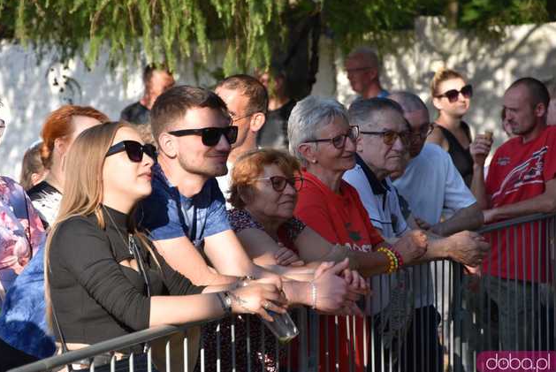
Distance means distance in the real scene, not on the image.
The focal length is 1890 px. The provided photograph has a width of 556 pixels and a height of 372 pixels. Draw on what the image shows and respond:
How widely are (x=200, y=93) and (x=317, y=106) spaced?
65.9 inches

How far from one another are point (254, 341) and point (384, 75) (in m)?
13.1

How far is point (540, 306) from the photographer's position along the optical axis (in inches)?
428

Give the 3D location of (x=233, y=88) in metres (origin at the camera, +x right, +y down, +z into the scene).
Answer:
(-0.24, -0.52, 10.14)

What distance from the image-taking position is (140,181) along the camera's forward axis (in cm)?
635

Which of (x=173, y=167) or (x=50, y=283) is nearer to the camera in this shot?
(x=50, y=283)

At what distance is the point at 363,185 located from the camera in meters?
9.28

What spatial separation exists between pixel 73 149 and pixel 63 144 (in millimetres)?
2213

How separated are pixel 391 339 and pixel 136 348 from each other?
2613 millimetres

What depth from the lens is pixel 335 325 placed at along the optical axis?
24.5 feet

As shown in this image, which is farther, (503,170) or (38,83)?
(38,83)

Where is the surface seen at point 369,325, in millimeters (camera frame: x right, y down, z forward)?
(385, 591, 8004)

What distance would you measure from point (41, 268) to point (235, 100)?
148 inches

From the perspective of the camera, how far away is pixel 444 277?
919cm

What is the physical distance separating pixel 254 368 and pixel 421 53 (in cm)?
1320

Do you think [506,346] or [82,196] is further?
[506,346]

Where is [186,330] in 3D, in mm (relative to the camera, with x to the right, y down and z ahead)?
(-292, 460, 6010)

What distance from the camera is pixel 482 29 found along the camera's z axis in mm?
19401

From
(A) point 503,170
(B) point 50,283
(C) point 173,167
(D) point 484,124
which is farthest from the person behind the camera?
(D) point 484,124

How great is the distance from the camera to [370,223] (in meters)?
8.84

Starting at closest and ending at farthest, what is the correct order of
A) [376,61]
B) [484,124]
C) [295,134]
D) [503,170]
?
[295,134] < [503,170] < [376,61] < [484,124]

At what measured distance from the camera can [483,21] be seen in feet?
64.1

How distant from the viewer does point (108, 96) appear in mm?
20457
